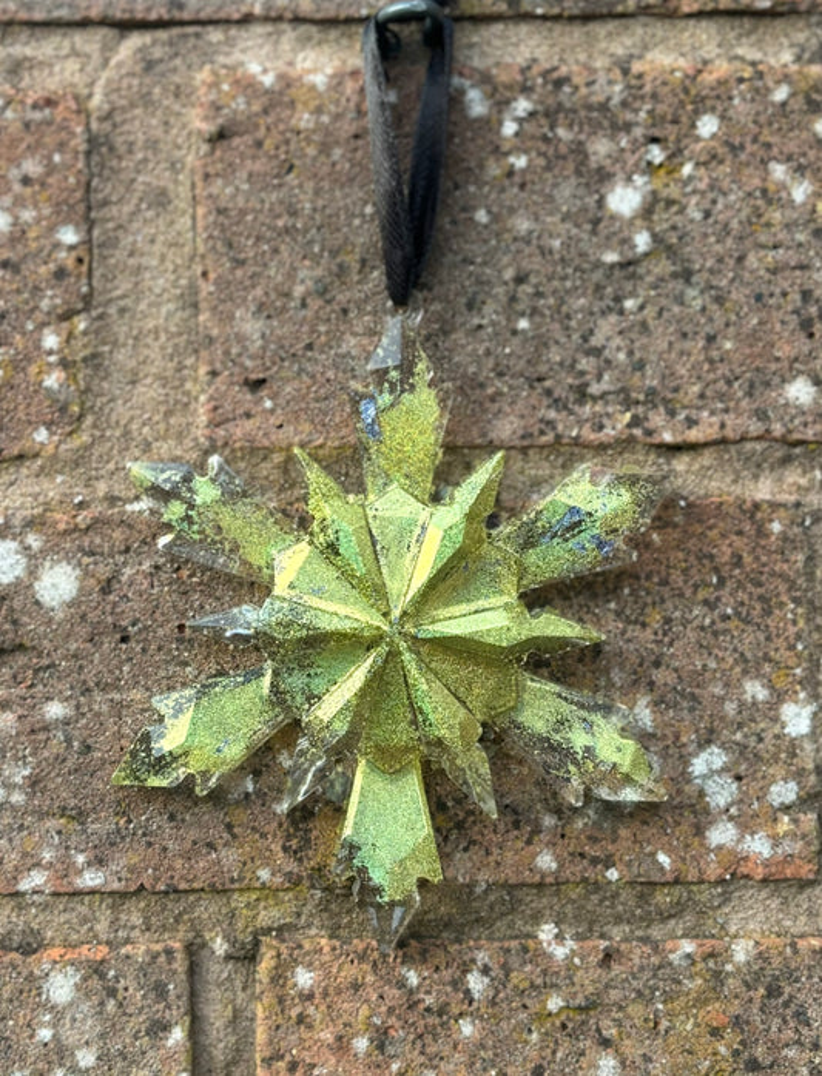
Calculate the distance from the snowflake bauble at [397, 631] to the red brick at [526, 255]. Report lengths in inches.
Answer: 2.8 in
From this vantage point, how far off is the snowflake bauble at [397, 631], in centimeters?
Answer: 26.6 cm
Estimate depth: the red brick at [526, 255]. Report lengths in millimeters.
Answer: 289 mm
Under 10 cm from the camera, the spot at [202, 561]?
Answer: no
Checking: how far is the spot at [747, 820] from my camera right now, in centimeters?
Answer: 28.3 cm
